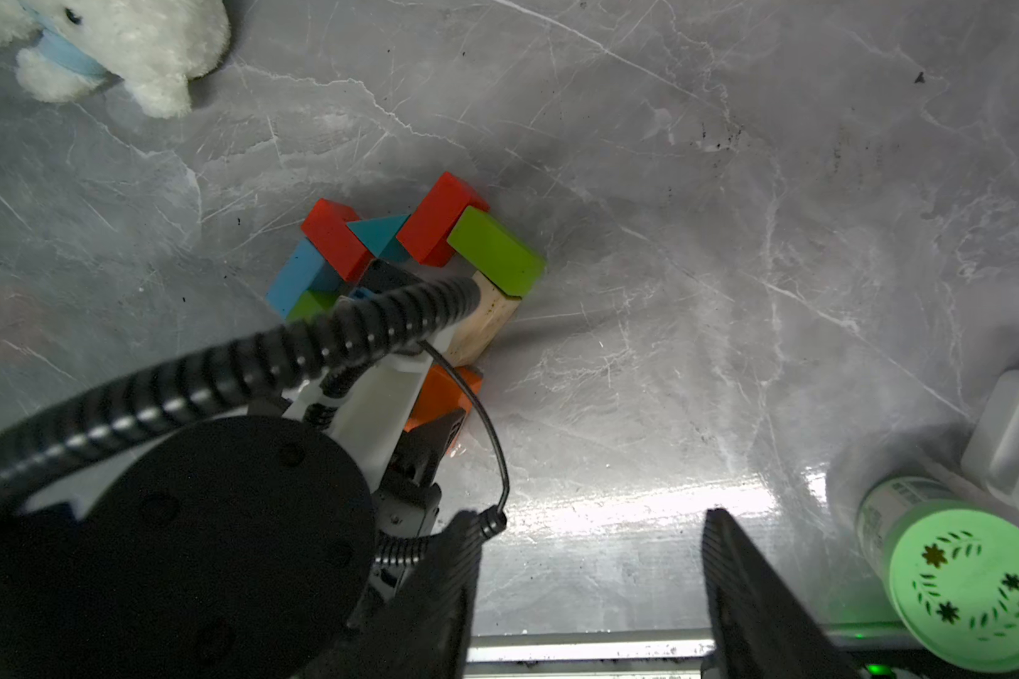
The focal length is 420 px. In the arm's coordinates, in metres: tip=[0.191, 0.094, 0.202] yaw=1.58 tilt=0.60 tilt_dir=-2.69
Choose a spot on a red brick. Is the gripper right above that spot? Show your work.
Red brick: pixel (424, 233)
Going straight down, the gripper lands at: (654, 398)
Error right in the image ≈ -0.159 m
Error up in the image ≈ 0.105 m
Image right, in the arm's axes = (cos(yaw), sin(yaw)) = (cos(1.58), sin(1.58)) = (-0.009, 1.000)
Image up, in the arm's axes = (-sin(yaw), cos(yaw)) = (-1.000, -0.009)
Move = error right · image right + error up · image up = -0.159 · (-0.009, 1.000) + 0.105 · (-1.000, -0.009) = (-0.104, -0.160) m
Goal = tip + move = (0.191, 0.094) + (-0.104, -0.160) = (0.087, -0.066) m
Length of the move = √((-0.104)² + (-0.160)²) = 0.191 m
Lined up (within 0.02 m)? 0.191 ≥ 0.02, so no
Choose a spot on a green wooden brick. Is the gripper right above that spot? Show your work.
Green wooden brick: pixel (482, 241)
Going straight down, the gripper lands at: (654, 398)
Error right in the image ≈ -0.112 m
Error up in the image ≈ 0.098 m
Image right, in the arm's axes = (cos(yaw), sin(yaw)) = (cos(1.58), sin(1.58)) = (-0.009, 1.000)
Image up, in the arm's axes = (-sin(yaw), cos(yaw)) = (-1.000, -0.009)
Move = error right · image right + error up · image up = -0.112 · (-0.009, 1.000) + 0.098 · (-1.000, -0.009) = (-0.097, -0.113) m
Goal = tip + move = (0.191, 0.094) + (-0.097, -0.113) = (0.094, -0.019) m
Length of the move = √((-0.097)² + (-0.113)²) = 0.149 m
Lined up (within 0.02 m)? 0.149 ≥ 0.02, so no
